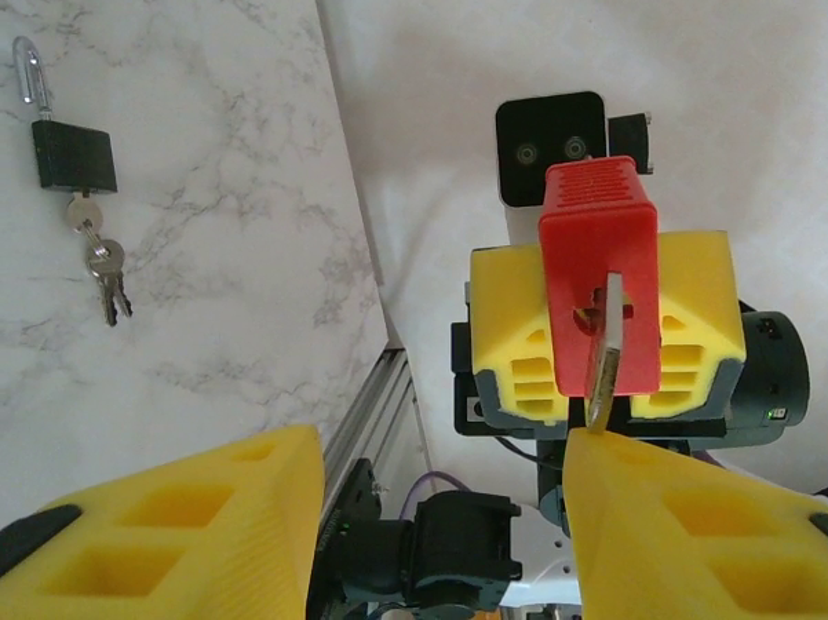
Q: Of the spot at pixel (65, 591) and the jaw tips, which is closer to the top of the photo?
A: the jaw tips
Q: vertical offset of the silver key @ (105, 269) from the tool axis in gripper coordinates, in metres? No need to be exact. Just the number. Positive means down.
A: 0.04
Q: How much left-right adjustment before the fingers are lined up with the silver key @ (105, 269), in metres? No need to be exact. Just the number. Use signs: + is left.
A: 0.16
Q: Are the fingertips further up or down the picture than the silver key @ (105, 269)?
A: down
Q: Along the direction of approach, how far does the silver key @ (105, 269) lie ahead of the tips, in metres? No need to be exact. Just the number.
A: 0.15
